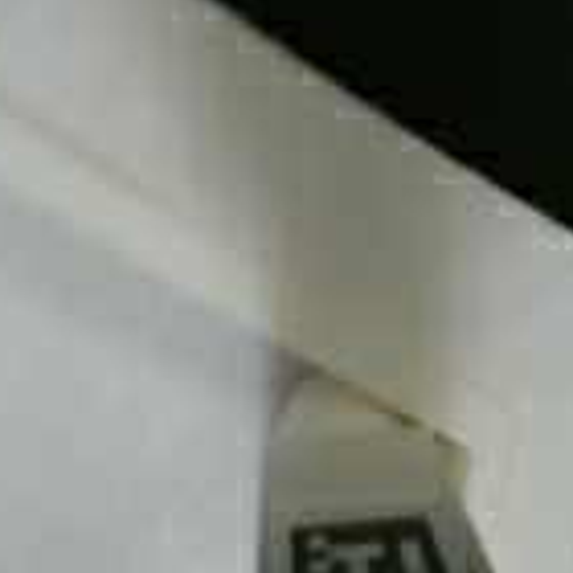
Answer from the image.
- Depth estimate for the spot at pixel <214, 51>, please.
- 11.1cm or so.
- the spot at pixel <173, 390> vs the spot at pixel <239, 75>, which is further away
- The spot at pixel <173, 390> is deeper.
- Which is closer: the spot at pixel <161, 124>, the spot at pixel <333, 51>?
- The spot at pixel <161, 124> is closer.
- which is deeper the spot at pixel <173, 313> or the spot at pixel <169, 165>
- The spot at pixel <173, 313> is the farther one.
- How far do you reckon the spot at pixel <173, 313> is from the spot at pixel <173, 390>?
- Close to 1.0cm.
